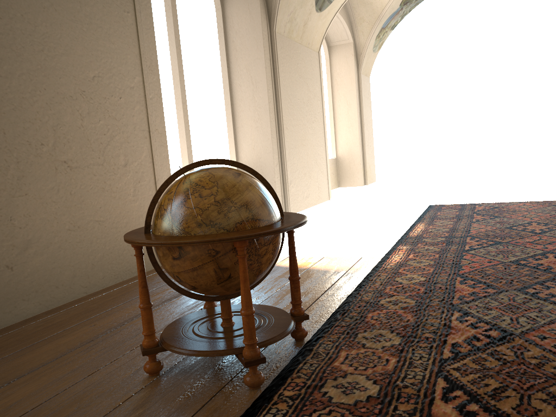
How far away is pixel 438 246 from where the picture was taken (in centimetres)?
650

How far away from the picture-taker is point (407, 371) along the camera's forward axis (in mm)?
3002

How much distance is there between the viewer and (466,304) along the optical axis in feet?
13.5

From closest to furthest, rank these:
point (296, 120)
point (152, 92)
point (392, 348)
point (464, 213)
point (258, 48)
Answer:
point (392, 348) < point (152, 92) < point (464, 213) < point (258, 48) < point (296, 120)

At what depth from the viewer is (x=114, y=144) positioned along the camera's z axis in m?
6.12

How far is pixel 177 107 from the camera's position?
364 inches

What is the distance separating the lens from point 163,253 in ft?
10.3

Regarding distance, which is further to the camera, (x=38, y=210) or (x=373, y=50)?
(x=373, y=50)

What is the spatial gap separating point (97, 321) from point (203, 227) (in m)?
2.29

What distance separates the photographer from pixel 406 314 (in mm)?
4010

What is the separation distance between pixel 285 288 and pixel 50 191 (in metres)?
2.75

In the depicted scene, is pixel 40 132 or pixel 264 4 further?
pixel 264 4

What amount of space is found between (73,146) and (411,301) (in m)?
4.05

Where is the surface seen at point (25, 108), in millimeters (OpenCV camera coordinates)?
(-2600, -1132, 4962)

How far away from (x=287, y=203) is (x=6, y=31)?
23.9 feet

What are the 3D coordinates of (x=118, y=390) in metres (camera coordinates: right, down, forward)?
(-1.05, 1.13, 3.16)

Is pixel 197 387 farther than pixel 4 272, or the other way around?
pixel 4 272

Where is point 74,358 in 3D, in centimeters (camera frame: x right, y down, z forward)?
(-159, 109, 374)

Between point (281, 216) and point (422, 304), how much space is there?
161 cm

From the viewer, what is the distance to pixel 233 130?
36.1 ft

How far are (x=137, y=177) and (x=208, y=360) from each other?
3682 mm

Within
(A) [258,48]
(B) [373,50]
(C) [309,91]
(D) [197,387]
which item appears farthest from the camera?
(B) [373,50]

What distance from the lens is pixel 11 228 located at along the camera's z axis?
15.7 feet
